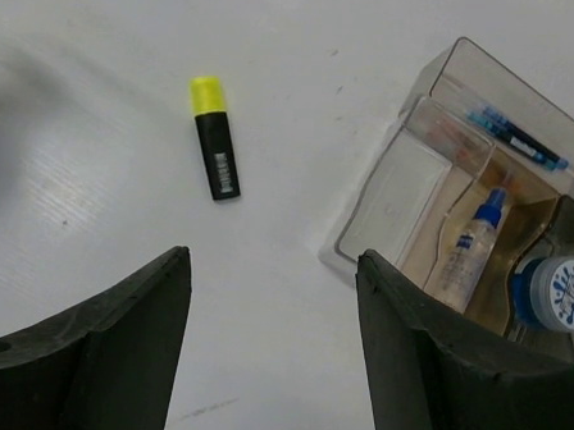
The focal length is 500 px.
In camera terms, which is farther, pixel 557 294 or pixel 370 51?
pixel 370 51

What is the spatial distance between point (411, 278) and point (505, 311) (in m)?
0.084

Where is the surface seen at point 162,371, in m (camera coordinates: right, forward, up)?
(-0.029, 0.120, -0.037)

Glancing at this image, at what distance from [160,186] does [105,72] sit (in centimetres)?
10.6

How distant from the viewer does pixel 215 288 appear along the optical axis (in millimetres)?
415

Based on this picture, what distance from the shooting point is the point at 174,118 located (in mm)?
424

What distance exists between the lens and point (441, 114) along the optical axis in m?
0.437

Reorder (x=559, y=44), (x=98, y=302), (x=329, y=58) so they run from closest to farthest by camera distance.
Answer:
(x=98, y=302) → (x=329, y=58) → (x=559, y=44)

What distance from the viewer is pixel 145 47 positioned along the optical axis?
425mm

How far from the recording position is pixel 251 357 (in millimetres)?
415

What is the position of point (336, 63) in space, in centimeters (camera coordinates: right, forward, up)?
(4.7, 47.3, 14.5)

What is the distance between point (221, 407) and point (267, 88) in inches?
10.73

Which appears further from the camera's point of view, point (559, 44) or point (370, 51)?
point (559, 44)

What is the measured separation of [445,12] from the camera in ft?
1.692

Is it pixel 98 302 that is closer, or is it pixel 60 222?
pixel 98 302

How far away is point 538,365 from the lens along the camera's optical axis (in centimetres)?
6.5

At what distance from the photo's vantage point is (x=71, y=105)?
40.3 cm

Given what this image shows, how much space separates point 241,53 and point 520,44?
31.3cm

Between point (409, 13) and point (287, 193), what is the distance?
0.233 meters

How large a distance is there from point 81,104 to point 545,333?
436 millimetres

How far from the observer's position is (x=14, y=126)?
389 mm

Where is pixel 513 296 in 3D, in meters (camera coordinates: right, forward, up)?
(0.197, 0.436, -0.071)

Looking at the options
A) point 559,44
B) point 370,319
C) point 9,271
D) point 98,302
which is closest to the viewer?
point 98,302
